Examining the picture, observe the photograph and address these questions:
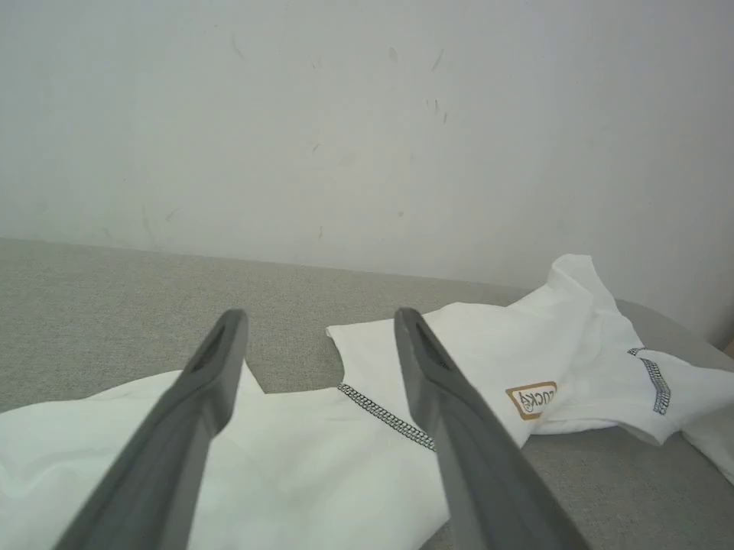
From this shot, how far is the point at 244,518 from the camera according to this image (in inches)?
6.69

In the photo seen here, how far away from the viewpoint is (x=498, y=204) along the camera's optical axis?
643mm

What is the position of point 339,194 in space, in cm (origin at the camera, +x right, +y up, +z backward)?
(-4.3, 12.3, -57.1)

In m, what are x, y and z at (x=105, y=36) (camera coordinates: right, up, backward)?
(-0.308, 0.283, -0.402)

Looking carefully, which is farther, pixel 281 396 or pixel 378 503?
pixel 281 396

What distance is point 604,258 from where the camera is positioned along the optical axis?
29.87 inches

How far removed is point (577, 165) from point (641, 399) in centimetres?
47.2

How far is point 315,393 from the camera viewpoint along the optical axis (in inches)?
9.62

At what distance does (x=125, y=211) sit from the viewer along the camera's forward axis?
51.0 centimetres

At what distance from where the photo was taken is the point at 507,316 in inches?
13.75

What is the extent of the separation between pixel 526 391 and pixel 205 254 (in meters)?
0.482

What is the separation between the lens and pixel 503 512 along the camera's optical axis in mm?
57

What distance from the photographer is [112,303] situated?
0.298 m

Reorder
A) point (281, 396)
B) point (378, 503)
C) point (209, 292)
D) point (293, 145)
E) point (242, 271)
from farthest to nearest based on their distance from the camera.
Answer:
1. point (293, 145)
2. point (242, 271)
3. point (209, 292)
4. point (281, 396)
5. point (378, 503)

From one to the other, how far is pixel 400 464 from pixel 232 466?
3.57 inches

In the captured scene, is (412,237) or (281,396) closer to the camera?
(281,396)

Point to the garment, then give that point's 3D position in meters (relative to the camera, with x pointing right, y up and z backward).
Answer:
(306, 459), at (-0.033, -0.100, -0.204)

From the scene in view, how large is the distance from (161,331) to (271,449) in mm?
138
